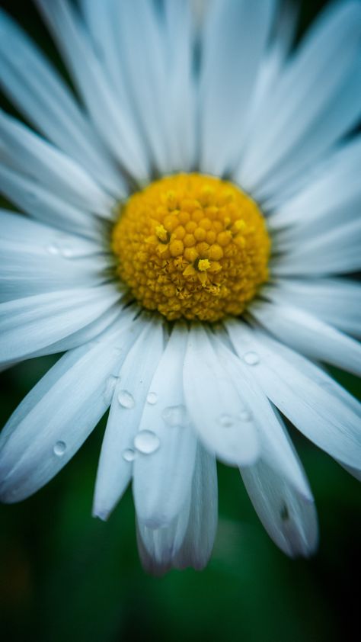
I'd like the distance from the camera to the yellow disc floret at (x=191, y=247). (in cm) 7
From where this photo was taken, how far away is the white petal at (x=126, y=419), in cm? 7
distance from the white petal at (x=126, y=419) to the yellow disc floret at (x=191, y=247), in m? 0.02
